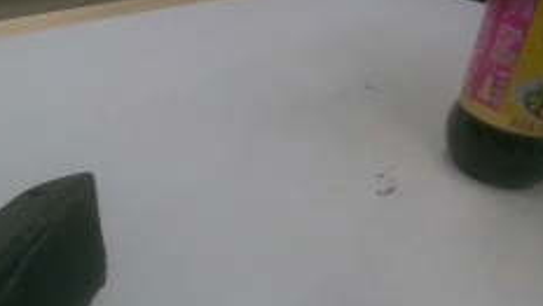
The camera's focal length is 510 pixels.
sensor-to-point (106, 297) distance:
193 millimeters
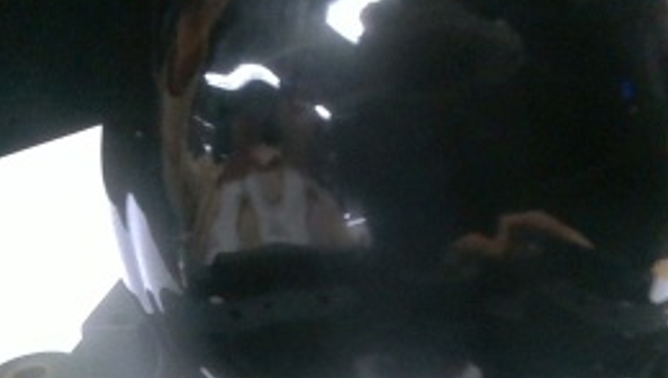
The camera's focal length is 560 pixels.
sensor-to-point (489, 73) distance:
51 millimeters
